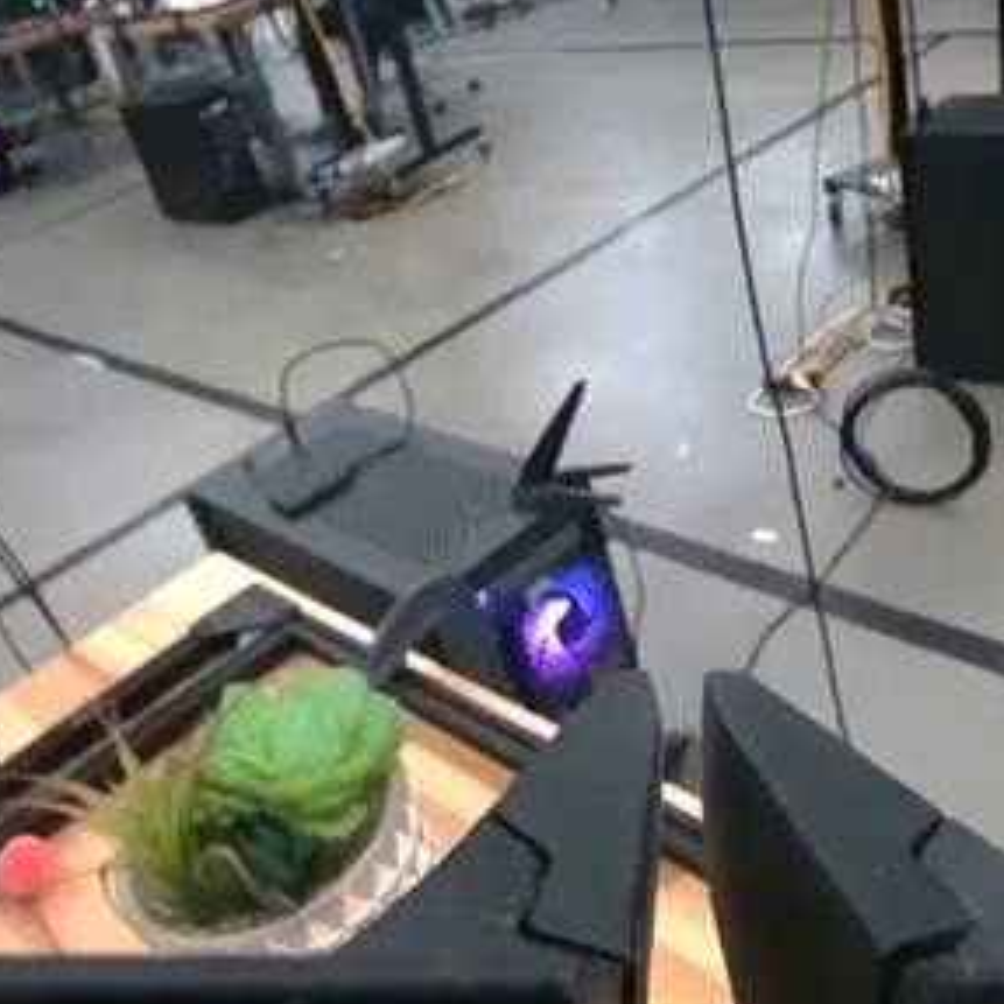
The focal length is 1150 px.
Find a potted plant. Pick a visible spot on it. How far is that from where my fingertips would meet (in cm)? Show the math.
Where the fingertips would meet: at (690, 718), depth ≈ 10.9 cm
Potted plant: at (267, 827), depth ≈ 45.9 cm
Ahead = object depth − fingertip depth = 45.9 − 10.9 = 35.0 cm
Right of the fingertips ≈ -13.6 cm
Down from the fingertips ≈ 10.4 cm
Total distance = √(ahead² + right² + down²) = √(35.0² + (-13.6)² + 10.4²) = 39.0 cm
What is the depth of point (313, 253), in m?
4.585
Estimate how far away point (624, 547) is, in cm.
237.1
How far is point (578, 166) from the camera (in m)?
4.768
